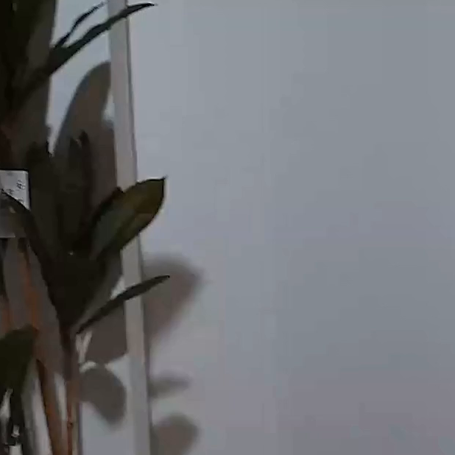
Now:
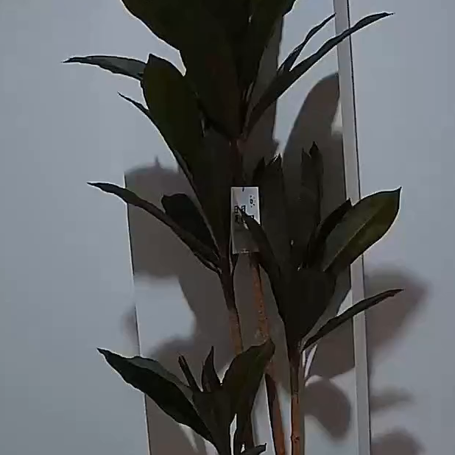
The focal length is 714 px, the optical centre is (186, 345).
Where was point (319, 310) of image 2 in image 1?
[89, 296]
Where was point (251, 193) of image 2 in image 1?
[18, 177]
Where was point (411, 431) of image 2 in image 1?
[188, 416]
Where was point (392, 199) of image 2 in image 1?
[158, 187]
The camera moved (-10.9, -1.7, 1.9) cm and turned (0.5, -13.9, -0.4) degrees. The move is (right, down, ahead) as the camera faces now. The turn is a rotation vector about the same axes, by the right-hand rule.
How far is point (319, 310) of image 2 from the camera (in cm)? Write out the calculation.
In image 1: (89, 296)
Lens distortion: small
Corrected for the turn = (89, 296) rotated by (-0.5, 13.9, 0.4) degrees = (263, 302)
Parallax in x = 263 − 319 = -56 px
Pixels from centre = 263 − 186 = 77 px
Depth = (focal length × move right − pixels from centre × move ahead) / parallax = (714 × (-10.9) − 77 × 1.9) / (-56) = (-7782.6 − 146.3) / (-56) = -7928.9 / (-56) = 141.6 cm
